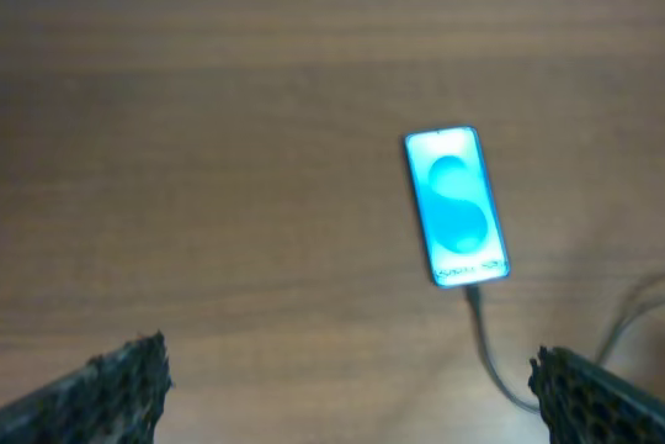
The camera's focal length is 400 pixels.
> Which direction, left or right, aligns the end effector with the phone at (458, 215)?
right
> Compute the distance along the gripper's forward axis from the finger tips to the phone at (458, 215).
29.2 cm
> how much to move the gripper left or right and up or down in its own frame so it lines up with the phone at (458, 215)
9.9 cm right, then 9.6 cm down
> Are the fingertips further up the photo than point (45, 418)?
yes
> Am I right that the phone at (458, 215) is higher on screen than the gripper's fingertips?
yes
